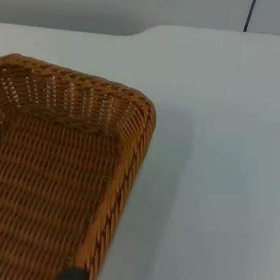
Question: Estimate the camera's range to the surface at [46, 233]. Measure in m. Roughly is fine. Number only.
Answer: 0.45

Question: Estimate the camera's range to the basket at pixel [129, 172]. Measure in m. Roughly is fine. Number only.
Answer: 0.44

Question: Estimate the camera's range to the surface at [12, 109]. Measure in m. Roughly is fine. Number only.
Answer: 0.53

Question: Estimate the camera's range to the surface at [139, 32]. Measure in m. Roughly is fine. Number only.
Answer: 0.66

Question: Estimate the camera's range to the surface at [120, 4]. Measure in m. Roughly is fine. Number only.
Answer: 0.63

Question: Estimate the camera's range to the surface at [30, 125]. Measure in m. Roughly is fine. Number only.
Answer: 0.53

